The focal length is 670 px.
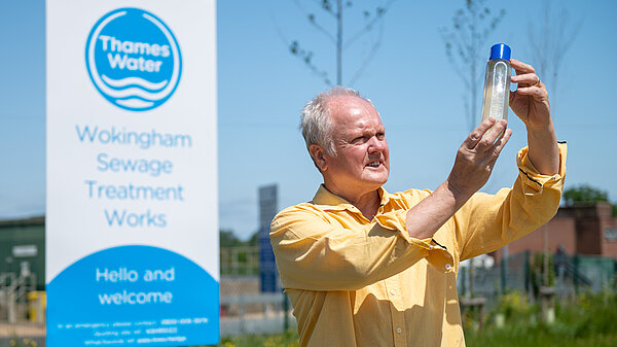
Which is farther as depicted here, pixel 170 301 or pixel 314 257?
pixel 170 301

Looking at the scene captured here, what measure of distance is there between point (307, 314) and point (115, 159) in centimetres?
192

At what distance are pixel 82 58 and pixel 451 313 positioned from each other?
2467 mm

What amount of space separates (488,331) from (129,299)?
680 cm

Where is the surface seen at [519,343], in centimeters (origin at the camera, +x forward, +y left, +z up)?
(789, -250, -201)

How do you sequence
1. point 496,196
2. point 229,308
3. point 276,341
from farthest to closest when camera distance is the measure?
point 229,308 > point 276,341 > point 496,196

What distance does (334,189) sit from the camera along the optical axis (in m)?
2.51

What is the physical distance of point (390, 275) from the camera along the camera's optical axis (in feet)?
6.45

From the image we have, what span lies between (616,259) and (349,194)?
33.2 metres

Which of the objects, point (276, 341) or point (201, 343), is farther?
point (276, 341)

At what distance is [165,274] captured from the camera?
153 inches

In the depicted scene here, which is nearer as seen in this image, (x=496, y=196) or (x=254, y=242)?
(x=496, y=196)

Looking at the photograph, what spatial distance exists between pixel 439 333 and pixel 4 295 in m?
16.1

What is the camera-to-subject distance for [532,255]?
17.0m

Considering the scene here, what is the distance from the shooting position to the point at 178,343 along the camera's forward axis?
3893 mm

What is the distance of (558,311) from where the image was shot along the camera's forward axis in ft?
36.5

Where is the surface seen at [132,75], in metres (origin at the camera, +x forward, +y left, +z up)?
(3.82, 1.01, 0.56)

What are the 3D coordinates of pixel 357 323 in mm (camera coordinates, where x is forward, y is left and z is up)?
(2258, -166, -509)

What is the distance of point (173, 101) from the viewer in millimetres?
3945

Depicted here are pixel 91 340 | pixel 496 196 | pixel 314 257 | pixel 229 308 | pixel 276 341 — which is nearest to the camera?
pixel 314 257

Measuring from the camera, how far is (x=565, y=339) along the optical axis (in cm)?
848

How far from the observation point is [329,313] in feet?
7.27

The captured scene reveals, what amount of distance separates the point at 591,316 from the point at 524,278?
5873 mm
